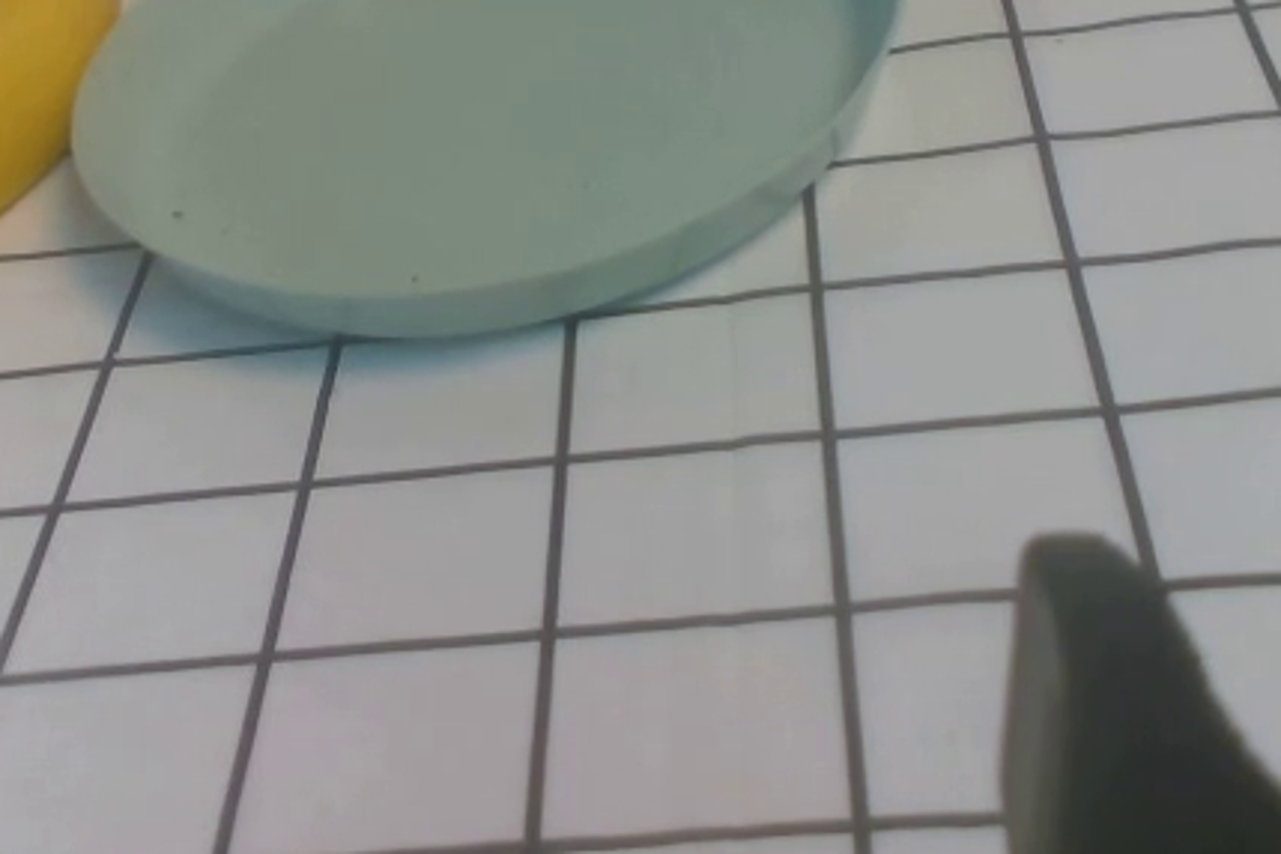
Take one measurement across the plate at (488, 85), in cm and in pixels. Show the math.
Actual span ≈ 18.9 cm
Opposite edges: (78, 166), (897, 2)
Span in pixels = √((897 − 78)² + (166 − 2)²) = 835 px
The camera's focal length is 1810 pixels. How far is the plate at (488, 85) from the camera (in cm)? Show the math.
Depth = focal length × actual span ÷ span in pixels = 1810 × 18.9 ÷ 835 = 41.0 cm
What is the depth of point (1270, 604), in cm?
28.5
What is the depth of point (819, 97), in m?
0.406
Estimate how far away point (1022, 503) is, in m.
0.310
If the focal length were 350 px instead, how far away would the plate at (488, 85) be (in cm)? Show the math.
Depth = focal length × actual span ÷ span in pixels = 350 × 18.9 ÷ 835 = 7.9 cm
